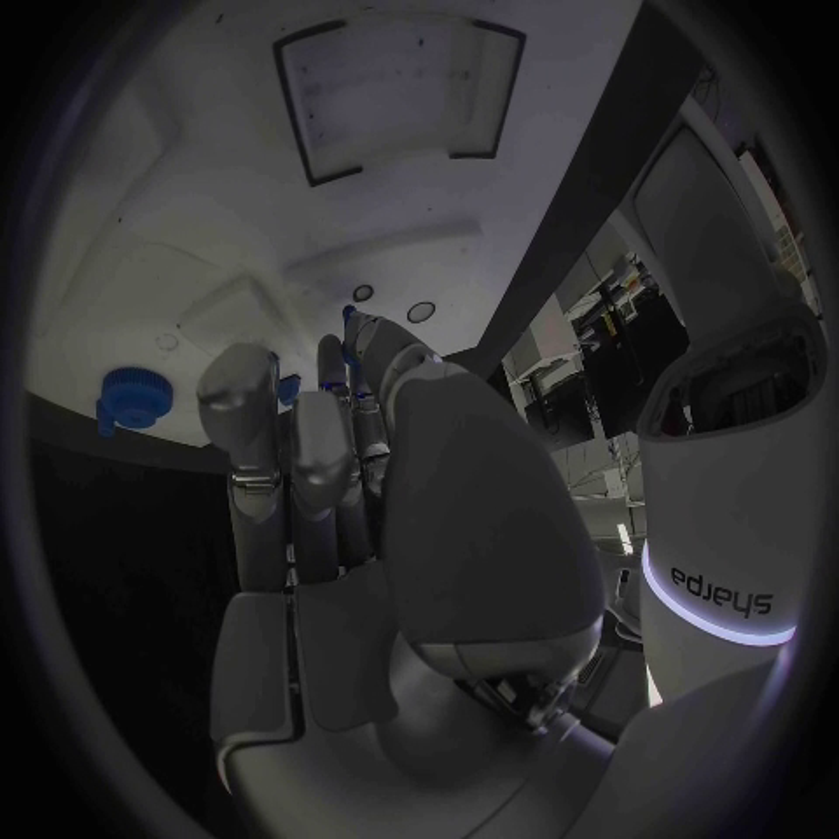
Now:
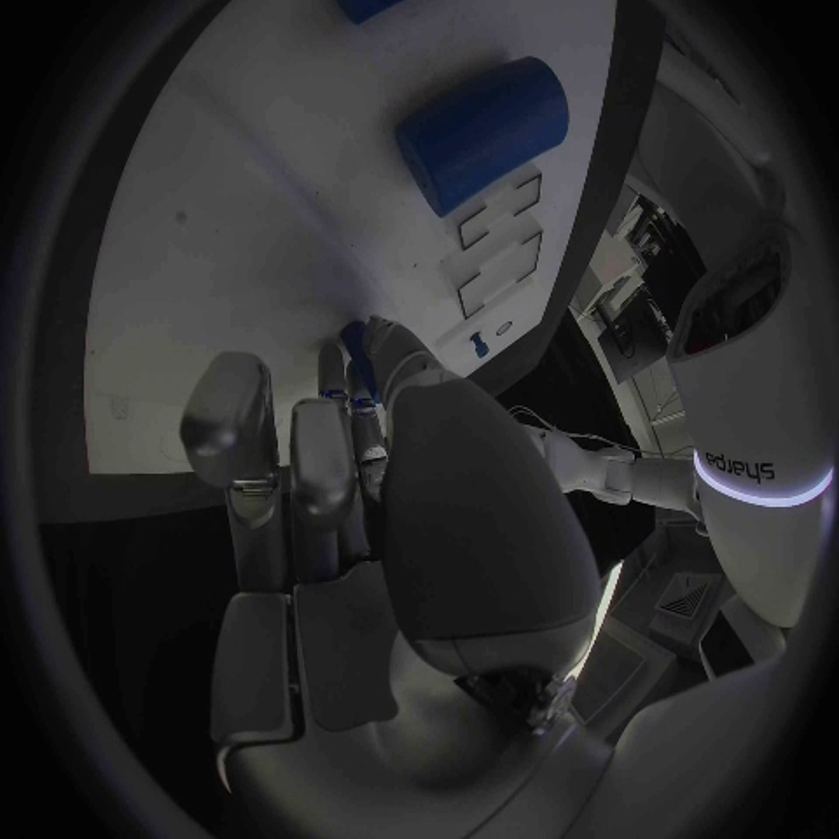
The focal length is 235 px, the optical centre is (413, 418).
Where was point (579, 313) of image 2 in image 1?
[512, 378]
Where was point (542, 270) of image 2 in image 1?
[501, 235]
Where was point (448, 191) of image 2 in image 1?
moved
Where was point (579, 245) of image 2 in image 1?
[558, 239]
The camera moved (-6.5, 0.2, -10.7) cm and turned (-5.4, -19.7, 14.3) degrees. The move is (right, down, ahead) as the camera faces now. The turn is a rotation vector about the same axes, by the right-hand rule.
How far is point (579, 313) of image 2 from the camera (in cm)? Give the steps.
Match in image 1: (512, 378)
Lens distortion: too large to triangulate
Depth by eye: about 120.3 cm
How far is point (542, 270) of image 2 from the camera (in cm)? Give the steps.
Match in image 1: (501, 235)
Lens distortion: too large to triangulate
Depth by eye: about 20.3 cm
